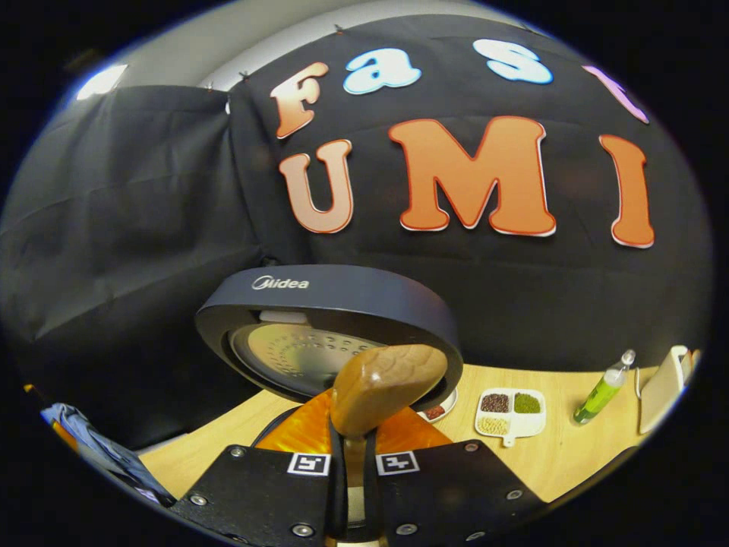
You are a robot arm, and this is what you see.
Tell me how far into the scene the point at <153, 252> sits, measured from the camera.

0.619 m

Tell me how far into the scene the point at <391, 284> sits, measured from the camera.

0.129 m

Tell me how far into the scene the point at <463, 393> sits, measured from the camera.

0.467 m

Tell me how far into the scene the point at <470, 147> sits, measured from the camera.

0.445 m

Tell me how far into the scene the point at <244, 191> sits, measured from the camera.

0.750 m

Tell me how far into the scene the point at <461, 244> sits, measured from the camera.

0.541 m

